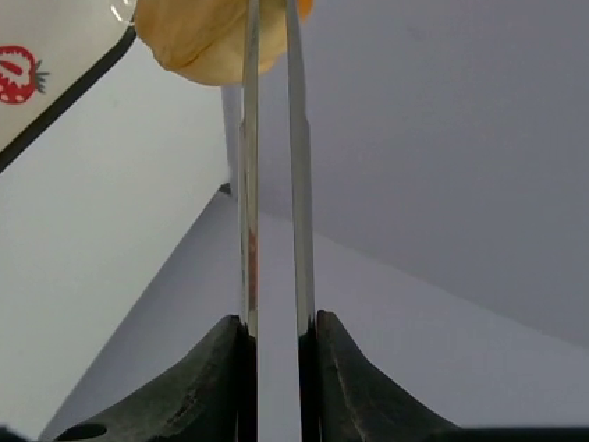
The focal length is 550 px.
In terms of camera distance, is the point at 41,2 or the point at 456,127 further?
the point at 456,127

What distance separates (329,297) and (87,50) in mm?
341

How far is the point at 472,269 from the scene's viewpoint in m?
0.572

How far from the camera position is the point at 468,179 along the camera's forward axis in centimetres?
48.6

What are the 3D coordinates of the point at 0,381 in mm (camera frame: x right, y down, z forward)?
(-205, 112, 378)

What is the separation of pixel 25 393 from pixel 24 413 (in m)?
0.020

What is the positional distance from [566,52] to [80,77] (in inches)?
12.23

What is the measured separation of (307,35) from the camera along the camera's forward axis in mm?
449

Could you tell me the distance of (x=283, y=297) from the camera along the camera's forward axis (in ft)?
1.895

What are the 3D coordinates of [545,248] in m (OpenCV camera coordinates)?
(0.232, 0.026, 0.506)

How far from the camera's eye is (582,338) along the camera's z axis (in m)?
0.568

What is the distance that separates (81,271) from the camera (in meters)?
0.423

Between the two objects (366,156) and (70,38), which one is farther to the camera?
(366,156)

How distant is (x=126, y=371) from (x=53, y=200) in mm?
237

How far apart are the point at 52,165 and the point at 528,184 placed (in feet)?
1.204

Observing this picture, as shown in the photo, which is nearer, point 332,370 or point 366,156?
point 332,370

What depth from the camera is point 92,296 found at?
45.2cm

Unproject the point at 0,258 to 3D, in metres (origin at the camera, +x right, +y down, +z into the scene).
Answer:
(-0.180, 0.023, 0.335)

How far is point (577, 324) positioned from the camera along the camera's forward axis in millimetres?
558

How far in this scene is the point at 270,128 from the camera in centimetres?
51.2

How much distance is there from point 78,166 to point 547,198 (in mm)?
370

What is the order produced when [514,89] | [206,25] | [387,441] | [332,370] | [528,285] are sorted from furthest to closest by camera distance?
1. [528,285]
2. [514,89]
3. [206,25]
4. [332,370]
5. [387,441]

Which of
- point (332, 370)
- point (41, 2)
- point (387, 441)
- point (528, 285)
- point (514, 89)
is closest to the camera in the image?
point (387, 441)
